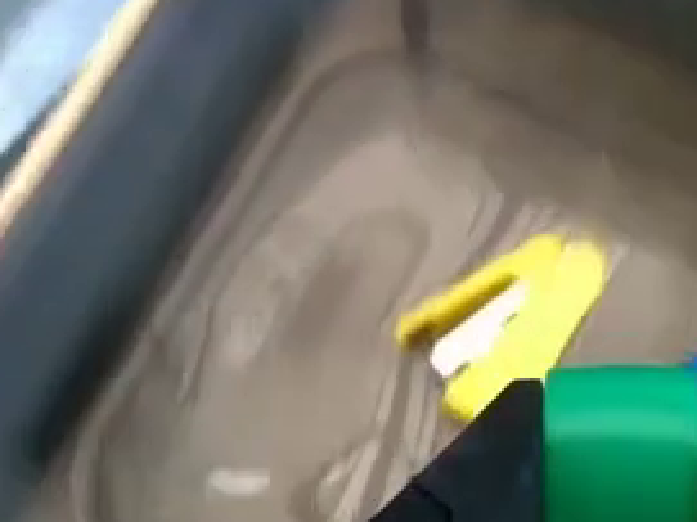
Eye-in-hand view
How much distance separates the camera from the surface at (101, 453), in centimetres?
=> 16.7 centimetres.
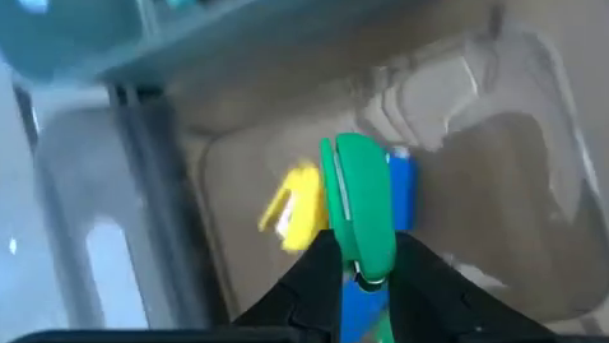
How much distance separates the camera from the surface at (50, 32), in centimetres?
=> 18.9 centimetres.
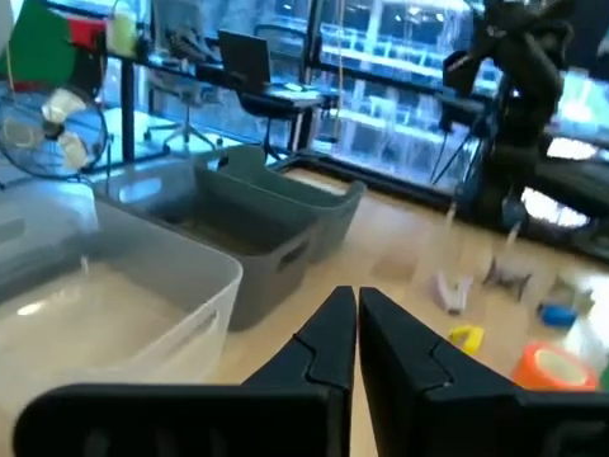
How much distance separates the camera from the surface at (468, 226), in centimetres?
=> 70.3 centimetres.
